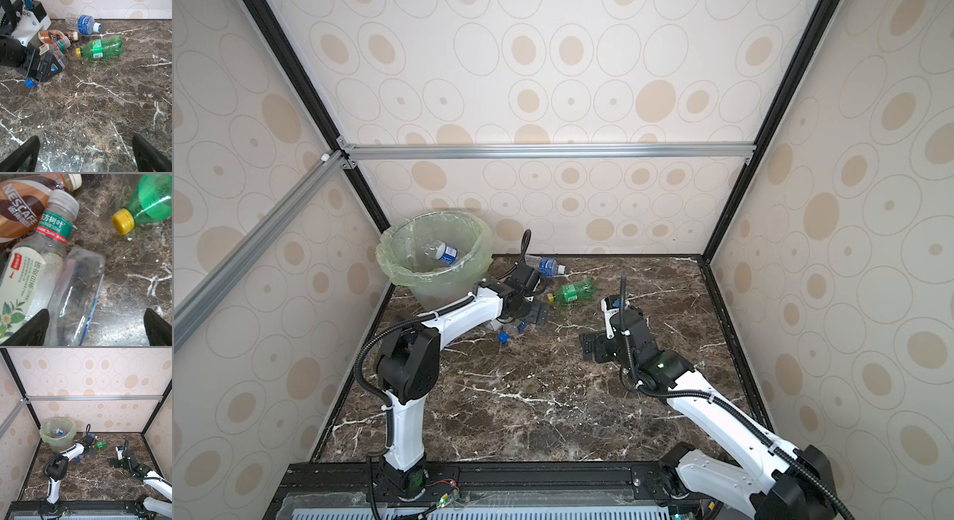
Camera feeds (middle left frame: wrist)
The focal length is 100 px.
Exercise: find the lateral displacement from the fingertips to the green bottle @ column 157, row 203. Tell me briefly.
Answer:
0.076 metres right, roughly.
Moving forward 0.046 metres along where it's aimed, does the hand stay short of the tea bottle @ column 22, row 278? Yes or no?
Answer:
No
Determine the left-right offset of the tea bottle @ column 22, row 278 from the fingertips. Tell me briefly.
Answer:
Roughly 0.083 metres left for the tea bottle @ column 22, row 278.
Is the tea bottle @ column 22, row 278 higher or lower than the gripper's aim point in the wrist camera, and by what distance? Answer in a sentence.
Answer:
Moving 0.021 metres up aligns it.
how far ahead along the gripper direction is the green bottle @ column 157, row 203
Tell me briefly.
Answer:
0.069 metres more.
